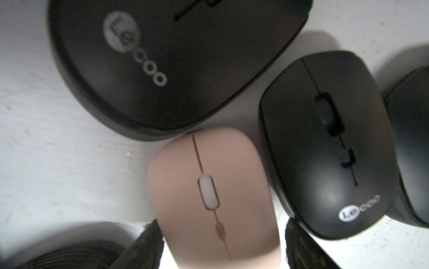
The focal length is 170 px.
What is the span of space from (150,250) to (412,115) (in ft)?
0.45

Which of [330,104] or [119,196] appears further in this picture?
[119,196]

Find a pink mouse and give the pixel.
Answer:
(212, 191)

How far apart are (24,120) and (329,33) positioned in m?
0.15

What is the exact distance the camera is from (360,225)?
0.256 feet

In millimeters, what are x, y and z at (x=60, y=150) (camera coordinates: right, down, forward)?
(-74, 7, 85)

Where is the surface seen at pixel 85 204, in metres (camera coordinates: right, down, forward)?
(-0.070, 0.035, 0.096)

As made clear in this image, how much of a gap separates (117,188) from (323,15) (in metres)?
0.13

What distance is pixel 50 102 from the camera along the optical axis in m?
0.08

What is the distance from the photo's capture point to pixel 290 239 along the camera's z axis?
0.09 m

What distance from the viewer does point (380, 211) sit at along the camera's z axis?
77 millimetres

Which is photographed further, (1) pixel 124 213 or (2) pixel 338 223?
(1) pixel 124 213

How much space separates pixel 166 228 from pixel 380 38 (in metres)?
0.14

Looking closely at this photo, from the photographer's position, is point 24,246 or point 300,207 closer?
point 300,207

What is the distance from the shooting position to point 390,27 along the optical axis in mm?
79

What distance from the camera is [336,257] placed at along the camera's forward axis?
0.14 m

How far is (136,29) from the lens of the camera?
0.05m

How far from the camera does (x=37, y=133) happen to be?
8.1cm
